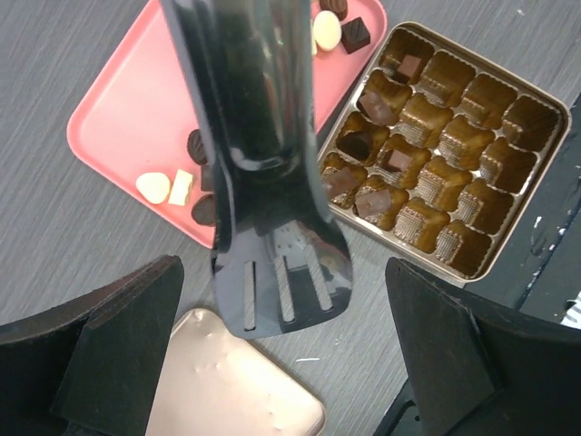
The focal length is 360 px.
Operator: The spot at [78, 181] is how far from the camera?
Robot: approx. 37.7 centimetres
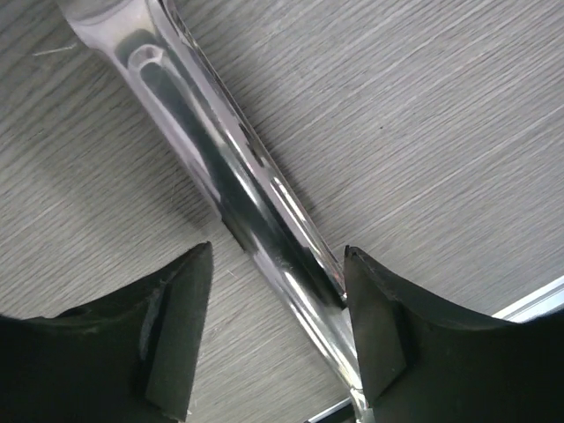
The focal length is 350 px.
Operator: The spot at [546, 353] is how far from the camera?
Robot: approx. 3.9 centimetres
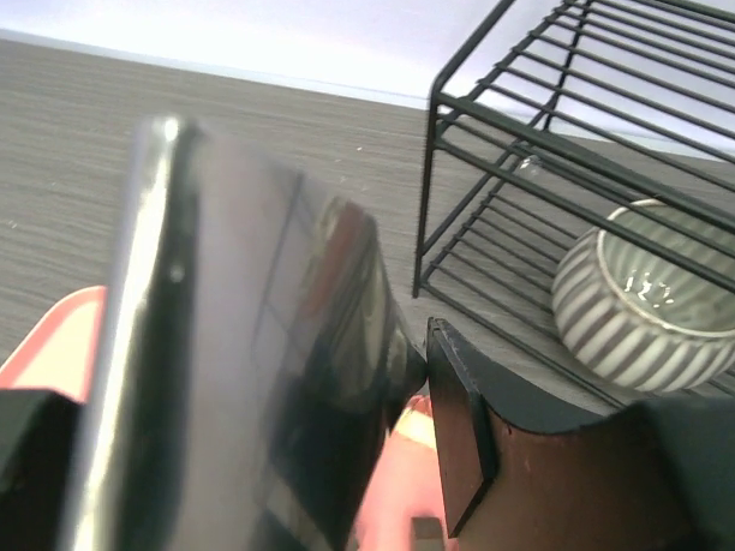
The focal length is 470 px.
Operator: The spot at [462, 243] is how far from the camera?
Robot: approx. 35.6 centimetres
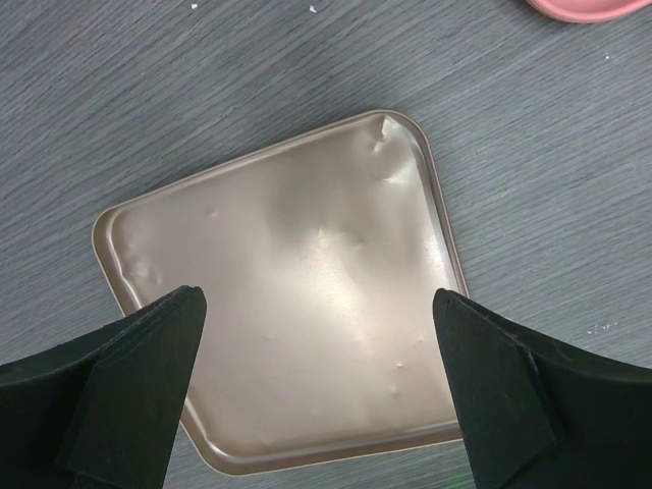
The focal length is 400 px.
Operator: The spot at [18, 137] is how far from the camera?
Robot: approx. 21.6 centimetres
